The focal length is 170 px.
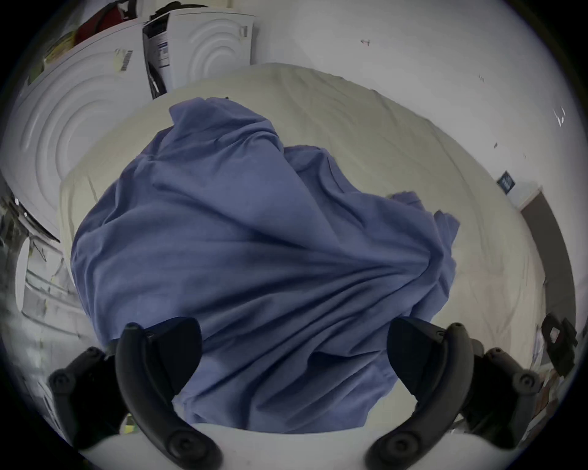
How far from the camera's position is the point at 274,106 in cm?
28.1

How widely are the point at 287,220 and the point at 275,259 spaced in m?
0.037

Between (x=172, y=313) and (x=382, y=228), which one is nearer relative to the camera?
(x=172, y=313)

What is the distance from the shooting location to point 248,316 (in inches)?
5.08

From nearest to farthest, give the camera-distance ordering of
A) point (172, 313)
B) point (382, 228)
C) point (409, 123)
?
point (172, 313) < point (382, 228) < point (409, 123)

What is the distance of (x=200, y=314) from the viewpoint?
0.131 metres

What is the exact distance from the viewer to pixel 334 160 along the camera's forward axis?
21.9 centimetres

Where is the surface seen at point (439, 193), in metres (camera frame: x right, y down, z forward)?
(0.263, -0.077, 0.238)

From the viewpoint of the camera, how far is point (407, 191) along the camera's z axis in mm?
220

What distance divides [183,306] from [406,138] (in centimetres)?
52.1

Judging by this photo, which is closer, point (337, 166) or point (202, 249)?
point (202, 249)

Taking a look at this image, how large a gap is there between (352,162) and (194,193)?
8.18 inches

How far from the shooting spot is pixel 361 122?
305mm

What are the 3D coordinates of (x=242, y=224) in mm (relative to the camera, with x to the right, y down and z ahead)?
(-46, -10, 152)

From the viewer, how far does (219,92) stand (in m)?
0.305

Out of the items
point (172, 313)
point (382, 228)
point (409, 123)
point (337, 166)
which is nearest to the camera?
point (172, 313)

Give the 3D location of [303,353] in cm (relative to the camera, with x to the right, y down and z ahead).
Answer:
(0.7, 9.4, 11.8)

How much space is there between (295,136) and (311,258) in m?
0.189

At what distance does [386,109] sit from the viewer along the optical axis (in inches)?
16.71

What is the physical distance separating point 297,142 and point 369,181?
0.115m

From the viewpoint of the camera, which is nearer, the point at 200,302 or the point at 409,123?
the point at 200,302

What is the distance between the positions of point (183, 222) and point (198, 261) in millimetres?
45

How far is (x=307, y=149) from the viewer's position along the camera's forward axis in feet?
0.717
